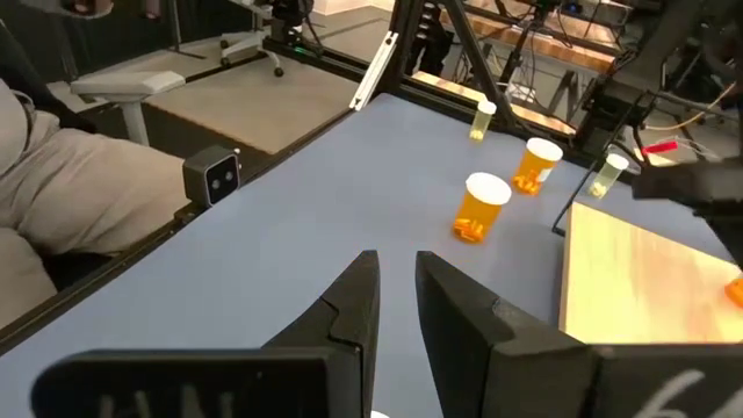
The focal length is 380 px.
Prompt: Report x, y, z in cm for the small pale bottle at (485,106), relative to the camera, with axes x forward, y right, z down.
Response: (58.1, 17.8, -15.5)

